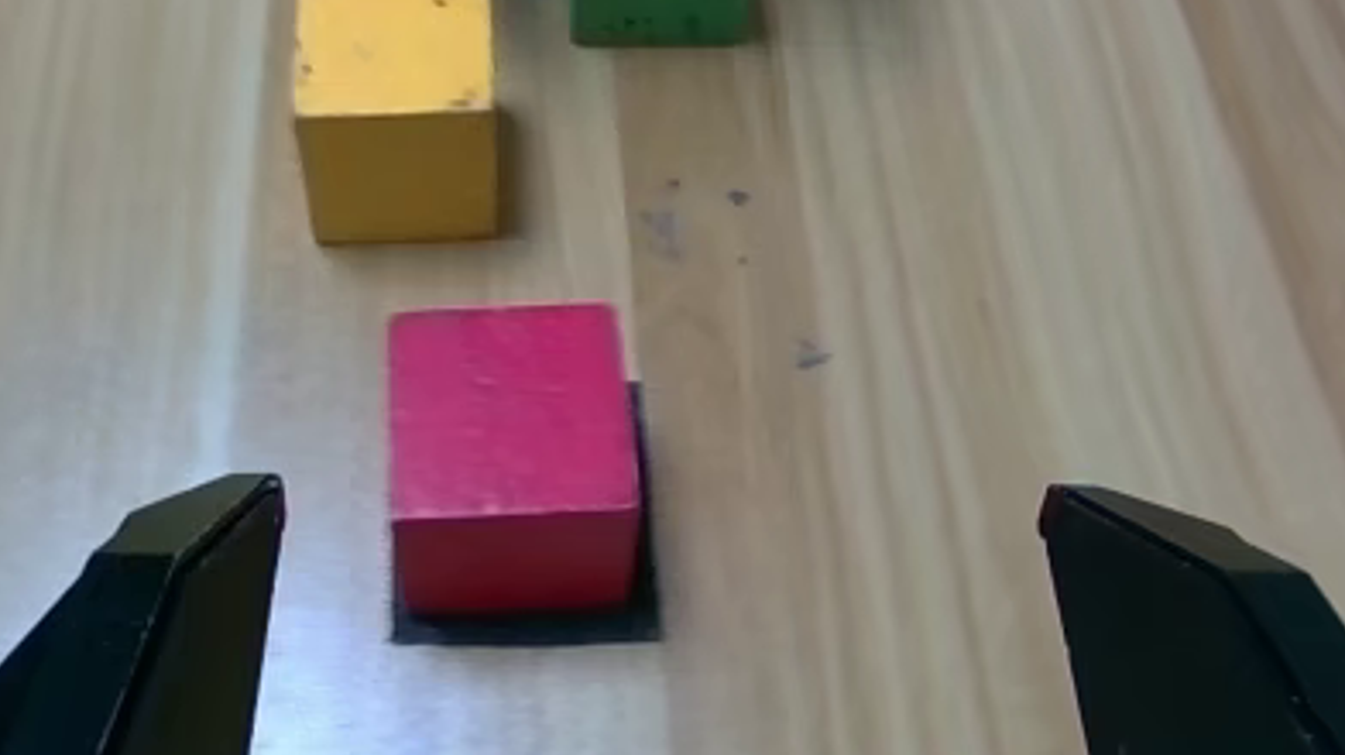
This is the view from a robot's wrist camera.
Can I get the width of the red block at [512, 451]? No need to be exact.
4 cm

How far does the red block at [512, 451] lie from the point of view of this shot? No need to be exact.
22 cm

